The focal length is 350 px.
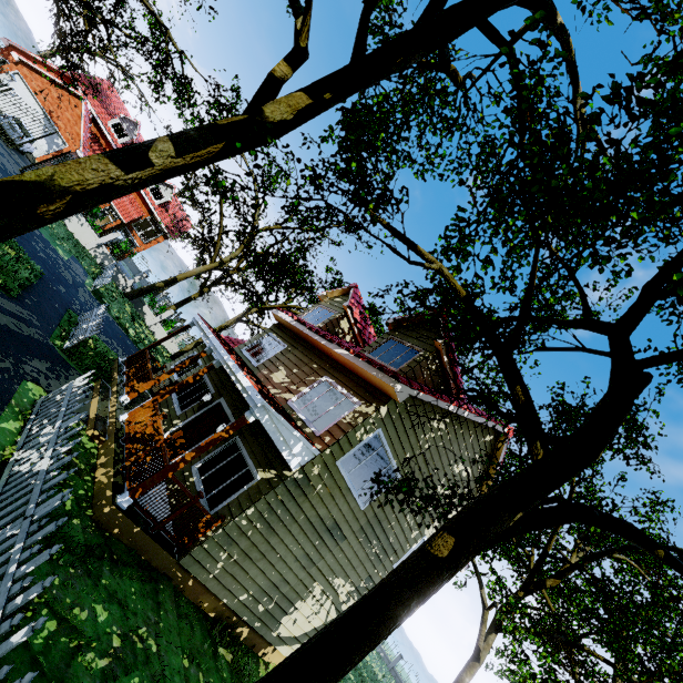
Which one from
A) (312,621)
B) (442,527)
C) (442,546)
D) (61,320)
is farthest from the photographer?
(61,320)

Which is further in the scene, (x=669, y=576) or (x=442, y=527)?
(x=669, y=576)

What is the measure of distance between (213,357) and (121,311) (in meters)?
7.56

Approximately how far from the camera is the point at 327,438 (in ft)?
27.6

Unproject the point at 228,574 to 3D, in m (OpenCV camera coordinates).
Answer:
(-2.49, 5.18, 7.79)

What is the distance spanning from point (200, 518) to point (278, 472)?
1802 mm

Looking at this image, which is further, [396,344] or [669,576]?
[669,576]

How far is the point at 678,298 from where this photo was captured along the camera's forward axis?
567 centimetres

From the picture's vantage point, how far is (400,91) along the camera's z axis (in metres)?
11.1

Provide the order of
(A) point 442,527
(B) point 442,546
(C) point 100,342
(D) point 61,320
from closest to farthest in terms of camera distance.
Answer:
(B) point 442,546 → (A) point 442,527 → (D) point 61,320 → (C) point 100,342

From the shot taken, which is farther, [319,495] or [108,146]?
[108,146]

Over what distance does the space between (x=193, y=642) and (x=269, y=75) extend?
35.5 ft

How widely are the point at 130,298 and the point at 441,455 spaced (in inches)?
972

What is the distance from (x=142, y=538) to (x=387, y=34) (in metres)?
16.4

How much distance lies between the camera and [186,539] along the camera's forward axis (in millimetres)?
7430

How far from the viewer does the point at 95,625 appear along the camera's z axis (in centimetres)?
465

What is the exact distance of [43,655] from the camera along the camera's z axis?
12.3 feet

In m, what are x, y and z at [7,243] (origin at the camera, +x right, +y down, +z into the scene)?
(-9.57, -2.79, 10.17)

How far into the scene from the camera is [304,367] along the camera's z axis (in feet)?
37.7

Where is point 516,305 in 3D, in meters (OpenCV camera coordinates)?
(3.89, -0.79, 7.92)

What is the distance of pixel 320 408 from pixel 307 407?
456 millimetres

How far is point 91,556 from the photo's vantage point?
17.7ft

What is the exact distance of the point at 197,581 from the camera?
293 inches
